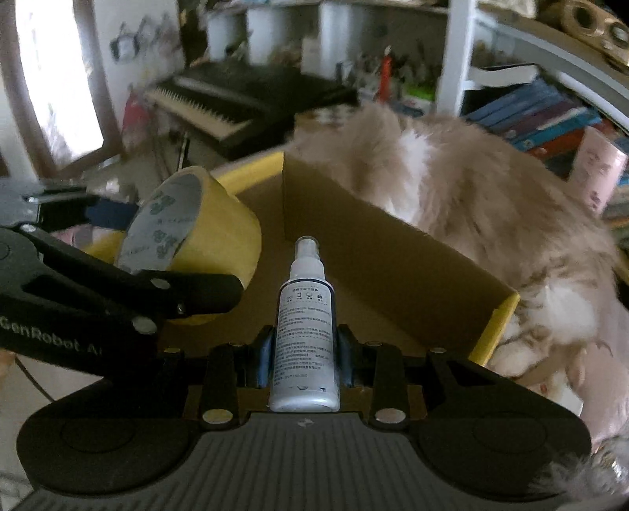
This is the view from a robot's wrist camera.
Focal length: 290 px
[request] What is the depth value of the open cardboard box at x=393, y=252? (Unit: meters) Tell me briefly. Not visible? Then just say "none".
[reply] Somewhere near 0.224 m.
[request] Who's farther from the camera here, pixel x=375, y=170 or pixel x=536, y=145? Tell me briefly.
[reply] Farther: pixel x=536, y=145
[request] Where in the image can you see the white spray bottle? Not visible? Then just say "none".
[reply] x=305, y=334
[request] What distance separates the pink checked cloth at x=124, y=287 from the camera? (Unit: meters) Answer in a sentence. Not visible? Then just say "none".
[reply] none
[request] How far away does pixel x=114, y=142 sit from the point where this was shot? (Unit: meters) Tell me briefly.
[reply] About 2.038 m from the camera.
